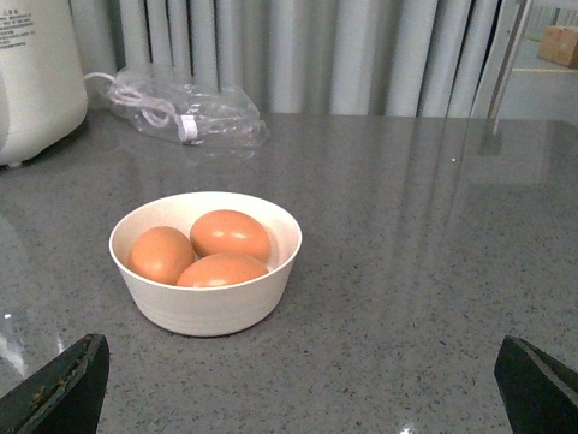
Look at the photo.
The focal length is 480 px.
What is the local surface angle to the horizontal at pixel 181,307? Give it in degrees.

74

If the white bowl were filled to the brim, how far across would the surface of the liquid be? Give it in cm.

10.8

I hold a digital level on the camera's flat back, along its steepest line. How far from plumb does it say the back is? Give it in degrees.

28

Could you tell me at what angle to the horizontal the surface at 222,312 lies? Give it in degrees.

74

